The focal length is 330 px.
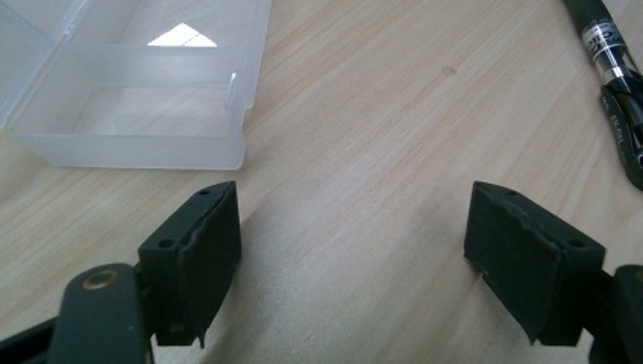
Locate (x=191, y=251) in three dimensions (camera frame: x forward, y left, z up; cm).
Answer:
(6.4, 2.5, -1.3)

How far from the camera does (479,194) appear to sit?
85 millimetres

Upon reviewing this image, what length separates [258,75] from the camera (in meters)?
0.141

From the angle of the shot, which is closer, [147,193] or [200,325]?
[200,325]

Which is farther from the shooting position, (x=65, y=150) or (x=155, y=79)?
(x=155, y=79)

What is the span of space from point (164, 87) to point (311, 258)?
0.318 ft

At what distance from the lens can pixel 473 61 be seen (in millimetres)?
147

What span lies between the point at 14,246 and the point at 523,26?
0.743 ft

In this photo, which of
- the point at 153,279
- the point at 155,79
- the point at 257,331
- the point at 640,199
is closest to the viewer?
the point at 153,279

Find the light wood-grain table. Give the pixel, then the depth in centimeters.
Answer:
(364, 129), 12.8 centimeters

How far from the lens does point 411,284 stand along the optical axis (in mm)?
99

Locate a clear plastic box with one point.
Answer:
(129, 97)

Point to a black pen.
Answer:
[617,91]

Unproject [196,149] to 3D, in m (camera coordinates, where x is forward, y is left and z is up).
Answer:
(0.111, 0.042, 0.011)

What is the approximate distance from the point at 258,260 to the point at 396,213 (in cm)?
4.8

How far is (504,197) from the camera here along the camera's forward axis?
0.256 feet

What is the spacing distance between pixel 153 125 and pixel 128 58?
3.7cm

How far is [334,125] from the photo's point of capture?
0.423 ft

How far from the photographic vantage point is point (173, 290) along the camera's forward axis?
6.2 cm

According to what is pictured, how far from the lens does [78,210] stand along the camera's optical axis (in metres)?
0.111
